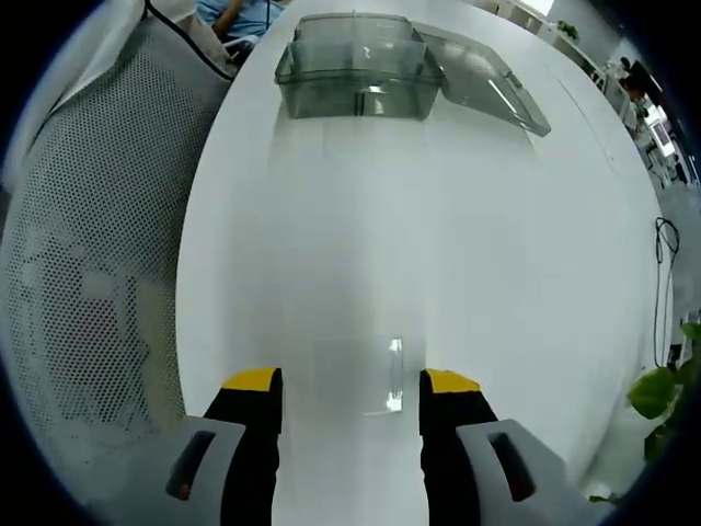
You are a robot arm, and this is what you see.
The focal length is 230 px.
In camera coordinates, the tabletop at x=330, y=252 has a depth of 135 mm.
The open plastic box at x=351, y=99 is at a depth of 131 mm.
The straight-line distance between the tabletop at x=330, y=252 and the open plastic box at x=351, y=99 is 110 mm.
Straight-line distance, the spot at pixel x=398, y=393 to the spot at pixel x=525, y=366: 96 mm.
